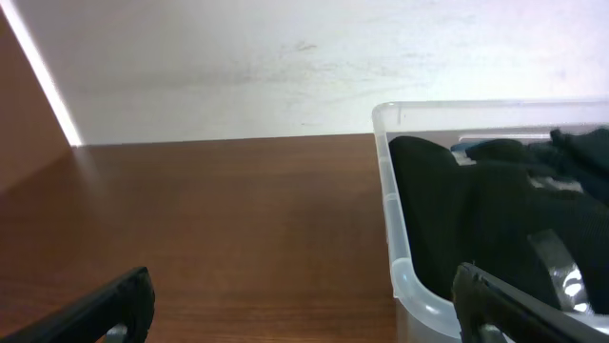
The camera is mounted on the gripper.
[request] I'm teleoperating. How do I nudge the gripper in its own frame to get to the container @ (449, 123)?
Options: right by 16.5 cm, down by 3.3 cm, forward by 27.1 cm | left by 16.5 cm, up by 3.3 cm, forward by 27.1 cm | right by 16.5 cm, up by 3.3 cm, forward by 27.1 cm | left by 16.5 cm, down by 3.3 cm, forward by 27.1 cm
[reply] right by 16.5 cm, down by 3.3 cm, forward by 27.1 cm
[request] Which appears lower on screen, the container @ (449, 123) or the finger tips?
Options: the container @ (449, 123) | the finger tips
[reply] the finger tips
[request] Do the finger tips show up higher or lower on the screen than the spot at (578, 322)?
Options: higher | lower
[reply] higher
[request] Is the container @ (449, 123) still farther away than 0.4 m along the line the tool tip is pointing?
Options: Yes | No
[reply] No
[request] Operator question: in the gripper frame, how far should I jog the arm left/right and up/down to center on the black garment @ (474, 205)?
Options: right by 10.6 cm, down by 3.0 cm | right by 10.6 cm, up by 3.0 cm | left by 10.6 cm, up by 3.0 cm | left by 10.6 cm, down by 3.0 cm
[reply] right by 10.6 cm, down by 3.0 cm
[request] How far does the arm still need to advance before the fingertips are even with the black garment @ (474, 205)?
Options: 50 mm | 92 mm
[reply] 92 mm
